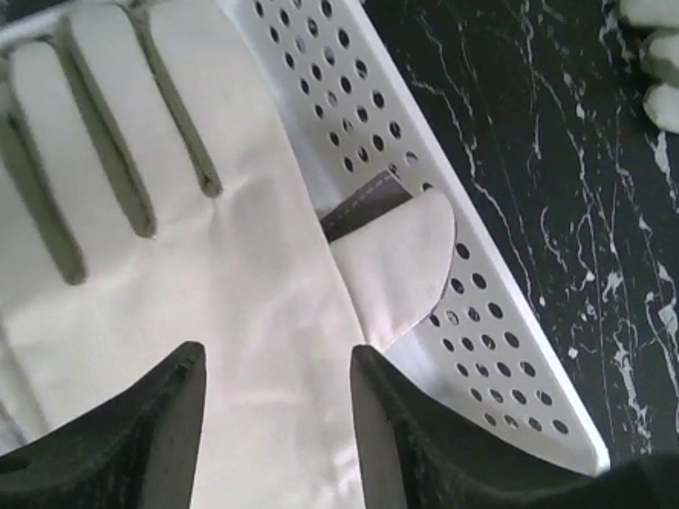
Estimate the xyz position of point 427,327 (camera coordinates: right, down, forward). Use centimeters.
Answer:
(4.5, 3.8, 31.4)

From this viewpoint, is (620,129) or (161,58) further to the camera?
(620,129)

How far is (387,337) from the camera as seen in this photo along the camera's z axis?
0.26 m

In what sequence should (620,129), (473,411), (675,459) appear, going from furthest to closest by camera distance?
(620,129)
(473,411)
(675,459)

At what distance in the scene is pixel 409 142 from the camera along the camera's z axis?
0.26 meters

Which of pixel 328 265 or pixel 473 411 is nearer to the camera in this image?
pixel 328 265

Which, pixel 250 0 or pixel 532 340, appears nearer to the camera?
pixel 532 340

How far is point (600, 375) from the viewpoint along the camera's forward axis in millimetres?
372

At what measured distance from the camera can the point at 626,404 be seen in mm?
376

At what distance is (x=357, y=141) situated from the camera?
286 mm

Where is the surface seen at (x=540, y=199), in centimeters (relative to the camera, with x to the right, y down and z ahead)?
(12.1, -3.3, 37.6)

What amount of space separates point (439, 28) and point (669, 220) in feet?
0.65

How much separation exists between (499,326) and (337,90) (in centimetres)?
12.8

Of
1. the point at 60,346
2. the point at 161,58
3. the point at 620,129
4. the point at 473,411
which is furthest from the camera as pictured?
the point at 620,129

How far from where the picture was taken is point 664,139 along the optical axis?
424mm

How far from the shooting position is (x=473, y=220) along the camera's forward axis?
25.2 centimetres

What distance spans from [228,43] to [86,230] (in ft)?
0.33

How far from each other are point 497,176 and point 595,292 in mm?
95

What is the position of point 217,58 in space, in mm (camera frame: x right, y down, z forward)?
(-52, -84, 257)

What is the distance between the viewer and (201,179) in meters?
0.25

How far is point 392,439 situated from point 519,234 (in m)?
0.30

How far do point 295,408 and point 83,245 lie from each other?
0.11 metres

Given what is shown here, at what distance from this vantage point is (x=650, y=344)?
15.37 inches
